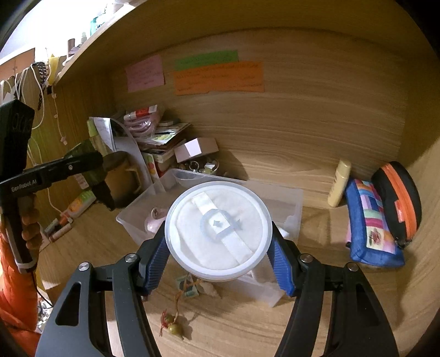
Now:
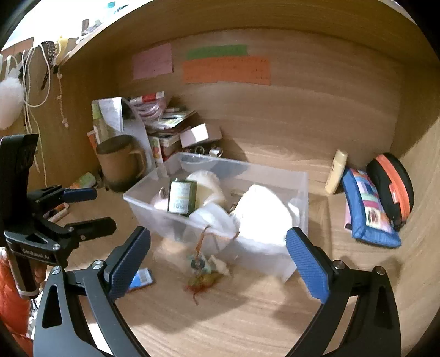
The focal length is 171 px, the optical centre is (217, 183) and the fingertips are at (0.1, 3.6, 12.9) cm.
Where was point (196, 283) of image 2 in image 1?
[183, 303]
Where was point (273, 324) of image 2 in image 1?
[255, 347]
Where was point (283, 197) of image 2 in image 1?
[279, 214]
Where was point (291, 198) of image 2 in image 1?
[288, 216]
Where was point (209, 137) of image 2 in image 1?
[203, 152]
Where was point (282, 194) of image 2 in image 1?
[278, 210]
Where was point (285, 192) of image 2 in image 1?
[282, 209]
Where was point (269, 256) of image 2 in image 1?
[258, 280]
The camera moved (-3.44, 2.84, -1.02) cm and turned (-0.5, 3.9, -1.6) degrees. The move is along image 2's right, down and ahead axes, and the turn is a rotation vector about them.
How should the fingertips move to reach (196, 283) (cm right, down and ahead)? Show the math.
Match in image 1: (183, 303)
Lens distortion: too large to triangulate
Depth by eye ≈ 19.3 cm
Right of the camera ≈ -2.8 cm
Down from the camera ≈ 13.1 cm
From the fingertips = (right, down, depth) − fingertips = (-2.8, 13.1, 19.3) − (0.1, 3.6, 12.9) = (-2.9, 9.5, 6.4) cm
Between the fingers? no
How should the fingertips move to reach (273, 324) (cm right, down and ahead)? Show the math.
Match in image 1: (255, 347)
Lens distortion: too large to triangulate
Depth by eye ≈ 14.0 cm
Right of the camera ≈ 6.6 cm
Down from the camera ≈ 16.6 cm
From the fingertips = (right, down, depth) − fingertips = (6.6, 16.6, 14.0) − (0.1, 3.6, 12.9) = (6.5, 13.0, 1.1) cm
Between the fingers? no
